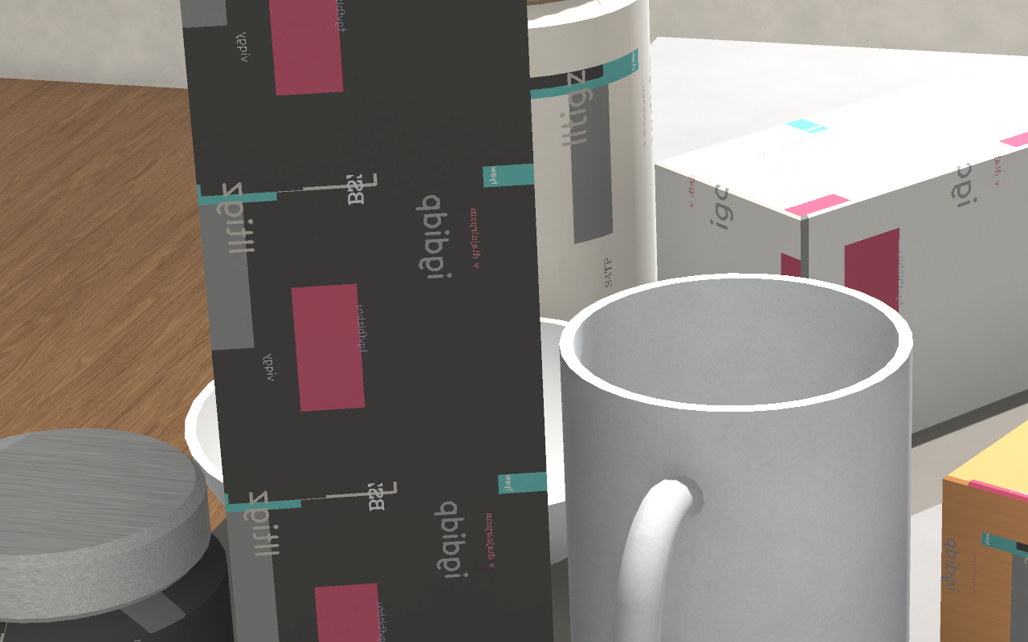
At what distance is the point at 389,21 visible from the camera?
466 mm

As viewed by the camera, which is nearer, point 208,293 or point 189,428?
point 208,293

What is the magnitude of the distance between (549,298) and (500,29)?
0.39 metres

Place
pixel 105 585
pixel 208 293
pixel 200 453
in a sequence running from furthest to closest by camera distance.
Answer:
pixel 200 453, pixel 105 585, pixel 208 293

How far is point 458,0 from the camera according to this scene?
466 millimetres

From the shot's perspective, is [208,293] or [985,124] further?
[985,124]

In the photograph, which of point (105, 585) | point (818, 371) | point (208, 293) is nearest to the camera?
point (208, 293)

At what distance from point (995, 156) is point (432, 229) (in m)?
0.39

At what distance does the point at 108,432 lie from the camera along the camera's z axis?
2.016 ft

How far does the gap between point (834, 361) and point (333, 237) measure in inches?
8.78

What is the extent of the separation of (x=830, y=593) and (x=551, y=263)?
9.51 inches

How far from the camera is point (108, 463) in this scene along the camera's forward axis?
600 millimetres

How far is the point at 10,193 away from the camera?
135.59 inches

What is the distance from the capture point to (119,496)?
0.59 meters

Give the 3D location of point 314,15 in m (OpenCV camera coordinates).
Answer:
(-0.032, -0.049, 0.465)

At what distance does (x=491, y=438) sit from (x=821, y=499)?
14.3 cm

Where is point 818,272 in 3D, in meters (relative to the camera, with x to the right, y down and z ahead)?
(0.085, -0.013, 0.802)

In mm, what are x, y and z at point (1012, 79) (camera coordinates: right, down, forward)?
(198, -96, 1147)

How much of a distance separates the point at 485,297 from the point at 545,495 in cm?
3.9

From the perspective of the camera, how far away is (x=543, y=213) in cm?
84.5

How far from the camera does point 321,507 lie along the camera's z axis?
1.635 feet

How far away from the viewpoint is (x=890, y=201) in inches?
31.94
